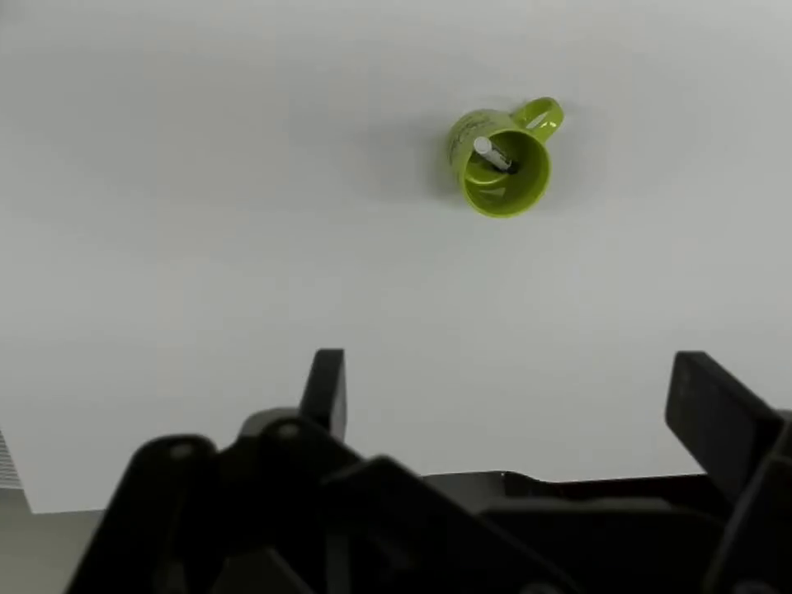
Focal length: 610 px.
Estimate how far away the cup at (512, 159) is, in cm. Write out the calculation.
True span ≈ 9.0 cm
Endpoints: (452, 171), (547, 153)
Apparent span = √((547 - 452)² + (171 - 153)²) = 97 px
Distance from the camera = focal length × true span / apparent span = 610 × 9.0 / 97 = 56.6 cm
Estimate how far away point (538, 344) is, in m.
0.776
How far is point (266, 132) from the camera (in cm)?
61.8
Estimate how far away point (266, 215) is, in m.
0.660
